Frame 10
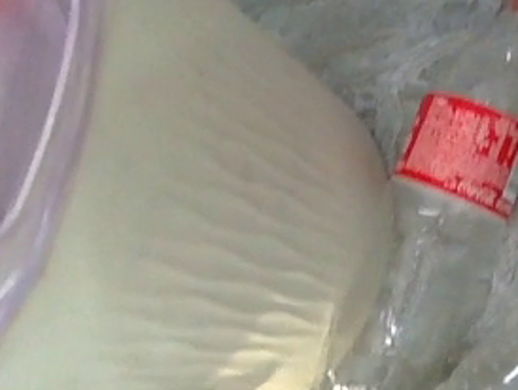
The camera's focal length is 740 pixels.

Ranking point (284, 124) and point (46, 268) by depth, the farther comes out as point (284, 124).
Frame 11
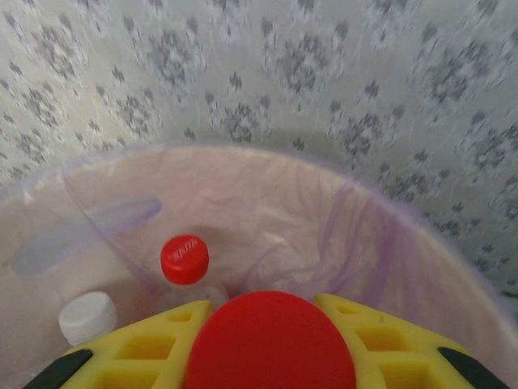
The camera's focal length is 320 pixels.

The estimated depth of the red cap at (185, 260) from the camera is 194 millimeters.
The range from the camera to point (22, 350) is 189 millimeters.
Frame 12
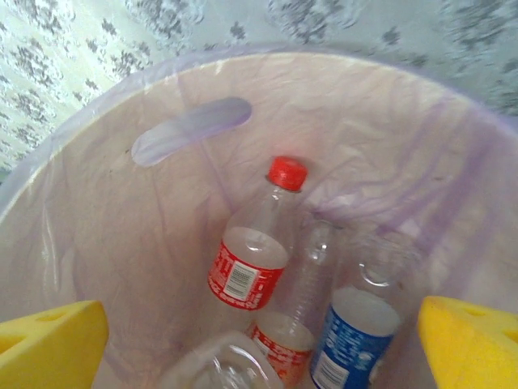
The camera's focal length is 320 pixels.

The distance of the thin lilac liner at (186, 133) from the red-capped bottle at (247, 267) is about 118 millimeters.
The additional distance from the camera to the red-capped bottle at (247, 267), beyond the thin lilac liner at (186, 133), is 41 millimeters.
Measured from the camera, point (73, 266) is 193 millimeters away.
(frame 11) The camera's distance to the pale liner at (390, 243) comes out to 151 millimeters.
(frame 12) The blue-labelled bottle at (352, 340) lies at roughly 241 millimeters from the camera.
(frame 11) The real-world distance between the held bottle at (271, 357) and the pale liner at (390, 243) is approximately 110 millimeters.
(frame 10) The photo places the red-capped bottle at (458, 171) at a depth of 340 millimeters.
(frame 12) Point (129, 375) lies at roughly 226 millimeters from the camera.
